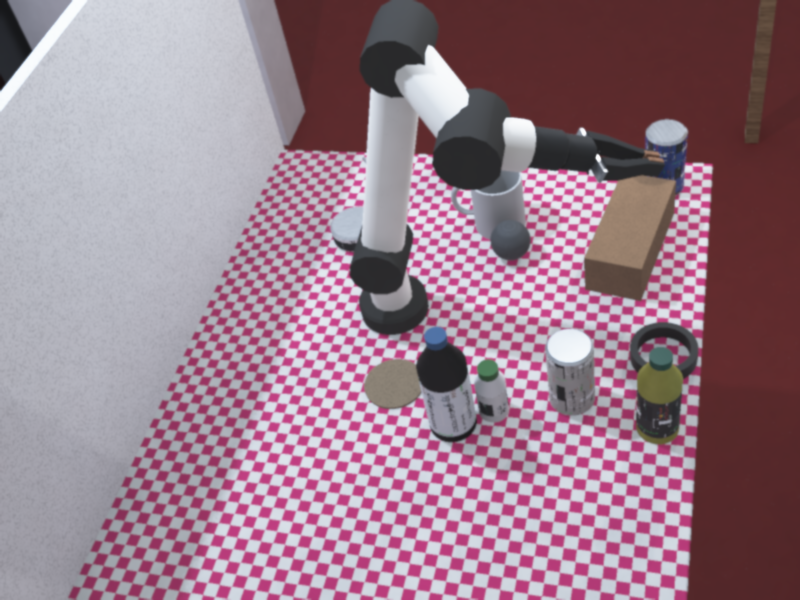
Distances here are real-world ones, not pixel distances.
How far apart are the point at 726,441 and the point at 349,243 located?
1.129m

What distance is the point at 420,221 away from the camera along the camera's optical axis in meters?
1.773

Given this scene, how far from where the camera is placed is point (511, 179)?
67.19 inches

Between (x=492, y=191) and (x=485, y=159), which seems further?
(x=492, y=191)

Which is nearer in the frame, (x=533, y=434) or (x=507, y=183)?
(x=533, y=434)

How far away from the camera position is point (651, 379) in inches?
51.55

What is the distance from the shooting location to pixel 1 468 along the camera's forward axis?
4.009 feet

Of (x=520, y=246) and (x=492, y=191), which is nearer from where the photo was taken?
(x=520, y=246)

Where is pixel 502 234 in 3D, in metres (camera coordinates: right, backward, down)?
(0.166, -1.630, -0.106)

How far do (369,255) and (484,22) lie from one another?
7.911 feet

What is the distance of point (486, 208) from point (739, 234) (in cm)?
136.5

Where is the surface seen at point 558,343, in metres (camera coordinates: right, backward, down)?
(0.218, -1.383, 0.060)

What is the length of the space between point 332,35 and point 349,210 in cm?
218.3

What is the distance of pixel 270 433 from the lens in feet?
4.959

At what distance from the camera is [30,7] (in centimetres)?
317.9

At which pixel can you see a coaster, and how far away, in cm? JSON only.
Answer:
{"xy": [393, 384], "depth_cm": 153.2}

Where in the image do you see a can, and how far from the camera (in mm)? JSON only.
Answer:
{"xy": [669, 149], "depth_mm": 1632}

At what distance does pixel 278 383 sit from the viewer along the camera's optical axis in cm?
157.5

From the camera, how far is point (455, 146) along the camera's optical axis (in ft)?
3.848
